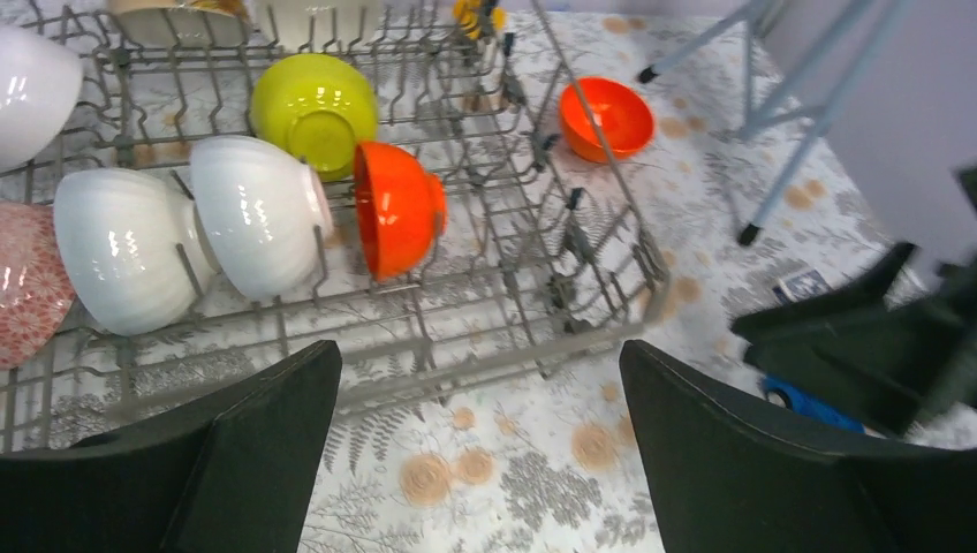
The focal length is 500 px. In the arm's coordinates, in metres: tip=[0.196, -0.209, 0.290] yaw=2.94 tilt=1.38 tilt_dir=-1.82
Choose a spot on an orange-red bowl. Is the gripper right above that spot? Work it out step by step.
Orange-red bowl: pixel (401, 204)
Where the gripper would land: (410, 474)
Error right in the image ≈ -0.029 m
Error up in the image ≈ 0.160 m
Image right, in the arm's axes = (cos(yaw), sin(yaw)) = (cos(2.94), sin(2.94)) = (-0.980, 0.200)
Image up, in the arm's axes = (-sin(yaw), cos(yaw)) = (-0.200, -0.980)
Move = error right · image right + error up · image up = -0.029 · (-0.980, 0.200) + 0.160 · (-0.200, -0.980) = (-0.004, -0.163) m
New position = tip + move = (0.196, -0.209) + (-0.004, -0.163) = (0.192, -0.372) m
Length of the move = √((-0.004)² + (-0.163)²) = 0.163 m
Lined up (within 0.02 m)? 0.163 ≥ 0.02, so no
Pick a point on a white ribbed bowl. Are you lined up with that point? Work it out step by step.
White ribbed bowl: pixel (263, 207)
Where the gripper would land: (410, 474)
Error right in the image ≈ -0.113 m
Error up in the image ≈ 0.134 m
Image right, in the arm's axes = (cos(yaw), sin(yaw)) = (cos(2.94), sin(2.94)) = (-0.980, 0.200)
Image up, in the arm's axes = (-sin(yaw), cos(yaw)) = (-0.200, -0.980)
Move = error right · image right + error up · image up = -0.113 · (-0.980, 0.200) + 0.134 · (-0.200, -0.980) = (0.084, -0.154) m
New position = tip + move = (0.196, -0.209) + (0.084, -0.154) = (0.280, -0.363) m
Length of the move = √(0.084² + (-0.154)²) = 0.175 m
Lined up (within 0.02 m)? 0.175 ≥ 0.02, so no
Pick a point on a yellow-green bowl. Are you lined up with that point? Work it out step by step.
Yellow-green bowl: pixel (313, 103)
Where the gripper would land: (410, 474)
Error right in the image ≈ -0.107 m
Error up in the image ≈ 0.264 m
Image right, in the arm's axes = (cos(yaw), sin(yaw)) = (cos(2.94), sin(2.94)) = (-0.980, 0.200)
Image up, in the arm's axes = (-sin(yaw), cos(yaw)) = (-0.200, -0.980)
Move = error right · image right + error up · image up = -0.107 · (-0.980, 0.200) + 0.264 · (-0.200, -0.980) = (0.052, -0.280) m
New position = tip + move = (0.196, -0.209) + (0.052, -0.280) = (0.248, -0.489) m
Length of the move = √(0.052² + (-0.280)²) = 0.285 m
Lined up (within 0.02 m)? 0.285 ≥ 0.02, so no
